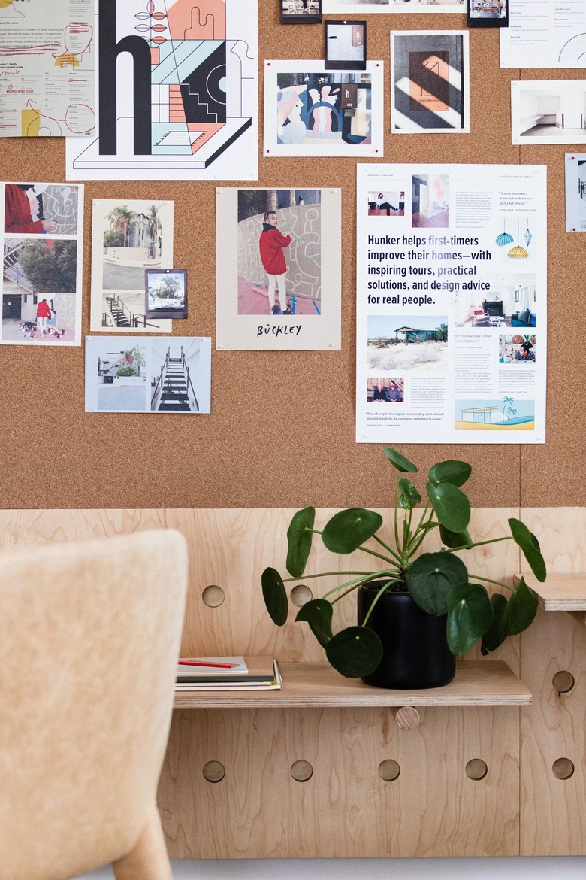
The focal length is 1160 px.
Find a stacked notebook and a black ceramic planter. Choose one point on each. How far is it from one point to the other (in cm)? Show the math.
Stacked notebook: at (228, 674), depth ~ 189.9 cm
Black ceramic planter: at (406, 641), depth ~ 184.4 cm
Gap in the image plane ~ 29.3 cm
Depth gap = 189.9 - 184.4 = 5.5 cm
Total distance = sqrt(gap in the image plane**2 + depth gap**2) = sqrt(29.3**2 + 5.5**2) = 29.8 cm
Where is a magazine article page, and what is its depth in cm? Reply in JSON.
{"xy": [451, 304], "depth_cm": 205.6}
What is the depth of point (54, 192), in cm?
203.7
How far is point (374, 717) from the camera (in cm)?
203.0
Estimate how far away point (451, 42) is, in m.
2.04
